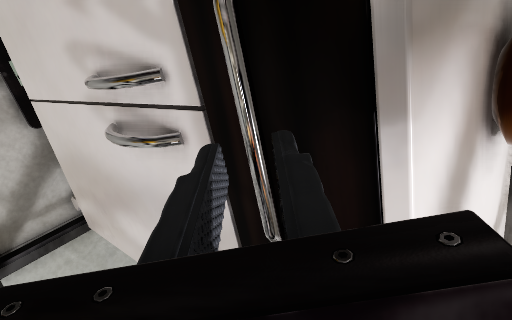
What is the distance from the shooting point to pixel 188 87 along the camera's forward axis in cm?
31.3

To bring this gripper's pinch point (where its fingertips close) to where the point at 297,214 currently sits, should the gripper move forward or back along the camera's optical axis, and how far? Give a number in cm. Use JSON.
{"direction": "back", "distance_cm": 8.4}

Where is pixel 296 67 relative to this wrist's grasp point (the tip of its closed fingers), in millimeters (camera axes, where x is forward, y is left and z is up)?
(36, -30, 60)

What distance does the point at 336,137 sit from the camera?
22.3 cm

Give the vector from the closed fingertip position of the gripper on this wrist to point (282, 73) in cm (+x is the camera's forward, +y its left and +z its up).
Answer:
(4.6, -2.2, 5.8)

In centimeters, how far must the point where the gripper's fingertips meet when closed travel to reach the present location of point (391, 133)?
8.0

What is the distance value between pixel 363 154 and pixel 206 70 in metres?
0.15

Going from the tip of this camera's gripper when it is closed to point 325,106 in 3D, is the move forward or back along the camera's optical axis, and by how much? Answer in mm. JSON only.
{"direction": "forward", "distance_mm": 33}

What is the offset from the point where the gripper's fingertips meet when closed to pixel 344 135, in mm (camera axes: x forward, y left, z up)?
(32, -61, 14)

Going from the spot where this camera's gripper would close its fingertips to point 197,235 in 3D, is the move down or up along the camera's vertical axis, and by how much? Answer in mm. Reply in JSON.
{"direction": "down", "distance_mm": 26}

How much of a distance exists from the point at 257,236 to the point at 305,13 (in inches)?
8.55

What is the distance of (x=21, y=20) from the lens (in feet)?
1.82

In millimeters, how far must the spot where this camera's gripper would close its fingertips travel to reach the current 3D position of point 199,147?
167

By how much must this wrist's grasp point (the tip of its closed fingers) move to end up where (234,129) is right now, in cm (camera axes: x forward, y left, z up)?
(10.7, 1.5, 2.5)

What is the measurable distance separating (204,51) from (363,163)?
157mm

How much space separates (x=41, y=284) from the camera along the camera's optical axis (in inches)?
3.06

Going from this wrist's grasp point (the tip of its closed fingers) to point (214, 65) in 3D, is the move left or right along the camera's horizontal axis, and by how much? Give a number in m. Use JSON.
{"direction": "left", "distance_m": 0.030}

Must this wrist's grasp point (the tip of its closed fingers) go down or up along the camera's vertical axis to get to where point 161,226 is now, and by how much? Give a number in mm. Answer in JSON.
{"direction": "down", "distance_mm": 24}

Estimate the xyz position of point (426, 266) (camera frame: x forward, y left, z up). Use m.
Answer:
(0.060, -0.031, -0.019)

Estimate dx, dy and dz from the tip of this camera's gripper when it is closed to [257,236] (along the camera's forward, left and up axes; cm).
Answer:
(15.3, -0.5, -7.9)
